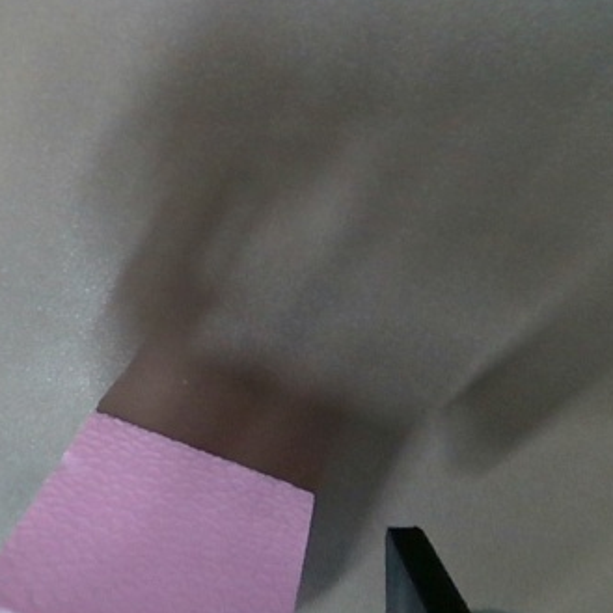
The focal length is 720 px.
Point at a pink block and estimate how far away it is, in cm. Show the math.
Pixel: (155, 552)
Opposite edges: (36, 503), (294, 607)
Span in pixels = √((294 - 36)² + (607 - 503)²) = 278 px
Real span ≈ 5.7 cm
Distance from the camera = focal length × real span / span in pixels = 720 × 5.7 / 278 = 14.8 cm
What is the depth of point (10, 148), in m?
0.156
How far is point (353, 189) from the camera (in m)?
0.142
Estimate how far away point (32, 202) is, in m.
0.160
